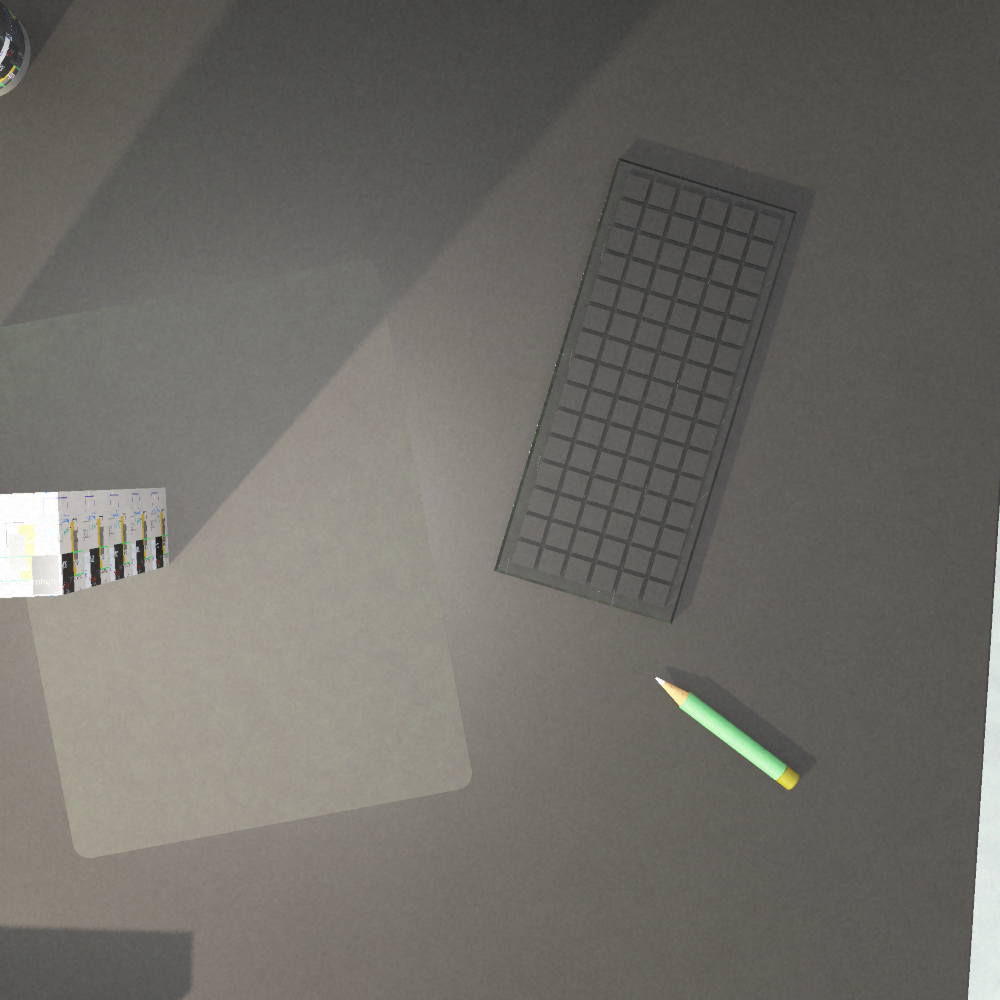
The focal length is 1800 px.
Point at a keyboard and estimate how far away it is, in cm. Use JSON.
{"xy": [645, 391], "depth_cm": 125.7}
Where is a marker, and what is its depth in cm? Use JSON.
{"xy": [732, 736], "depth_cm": 126.1}
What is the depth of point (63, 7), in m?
1.267
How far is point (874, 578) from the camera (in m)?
1.272
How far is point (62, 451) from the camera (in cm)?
127.1
